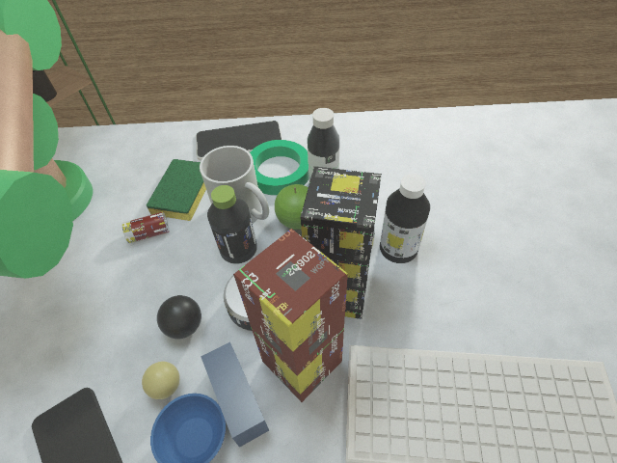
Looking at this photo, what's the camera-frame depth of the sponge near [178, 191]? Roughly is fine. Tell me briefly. Roughly 69 cm from the viewpoint.
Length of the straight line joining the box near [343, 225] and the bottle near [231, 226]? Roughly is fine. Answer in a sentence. My estimate is 20 cm.
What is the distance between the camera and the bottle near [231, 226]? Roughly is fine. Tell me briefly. About 57 cm.
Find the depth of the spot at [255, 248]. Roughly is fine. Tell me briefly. Roughly 64 cm.
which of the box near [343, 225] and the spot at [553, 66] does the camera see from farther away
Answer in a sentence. That's the spot at [553, 66].
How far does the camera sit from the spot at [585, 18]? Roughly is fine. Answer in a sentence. It's roughly 227 cm from the lens.
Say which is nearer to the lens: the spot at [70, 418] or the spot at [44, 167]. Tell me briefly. Should be the spot at [70, 418].
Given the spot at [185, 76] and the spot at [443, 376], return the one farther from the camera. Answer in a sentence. The spot at [185, 76] is the more distant one.
